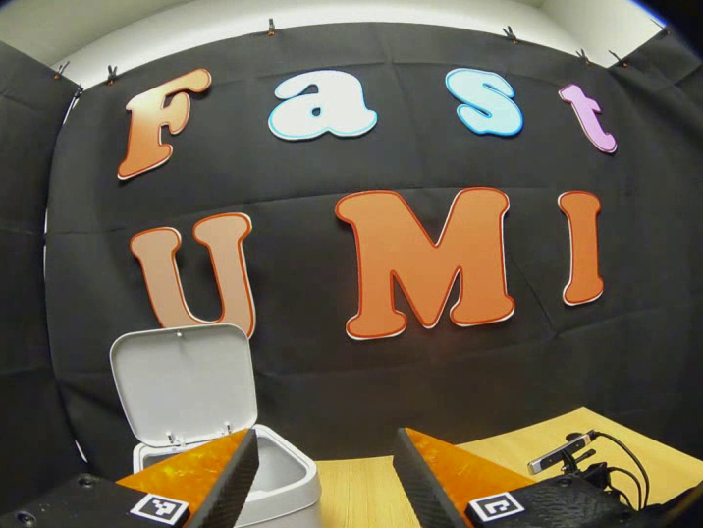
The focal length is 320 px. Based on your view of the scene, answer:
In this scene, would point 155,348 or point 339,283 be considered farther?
point 339,283

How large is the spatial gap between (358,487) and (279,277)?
22.33 inches

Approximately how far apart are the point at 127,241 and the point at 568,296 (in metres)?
1.14

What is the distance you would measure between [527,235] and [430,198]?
9.78 inches

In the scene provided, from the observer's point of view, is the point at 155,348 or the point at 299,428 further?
the point at 299,428

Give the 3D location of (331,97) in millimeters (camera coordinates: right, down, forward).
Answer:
(-40, -493, 716)

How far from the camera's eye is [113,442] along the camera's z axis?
60.2 centimetres

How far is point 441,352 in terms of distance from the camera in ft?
2.08

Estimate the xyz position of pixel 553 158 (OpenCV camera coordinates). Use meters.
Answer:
(0.525, -0.311, 0.648)

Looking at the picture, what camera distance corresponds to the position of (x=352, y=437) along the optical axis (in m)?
0.63

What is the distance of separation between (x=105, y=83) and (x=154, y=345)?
1242 millimetres

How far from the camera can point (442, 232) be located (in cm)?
63.9

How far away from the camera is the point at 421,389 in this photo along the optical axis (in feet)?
2.07

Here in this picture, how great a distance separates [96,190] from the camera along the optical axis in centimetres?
69.2

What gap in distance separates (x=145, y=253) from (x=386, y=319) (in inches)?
23.96

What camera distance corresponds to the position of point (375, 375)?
634 millimetres

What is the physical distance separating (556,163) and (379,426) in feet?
2.79

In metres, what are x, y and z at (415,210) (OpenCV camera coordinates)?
(0.137, -0.127, 0.646)

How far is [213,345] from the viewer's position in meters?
0.43

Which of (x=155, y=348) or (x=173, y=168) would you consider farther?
(x=173, y=168)

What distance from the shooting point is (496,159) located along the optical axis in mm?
654
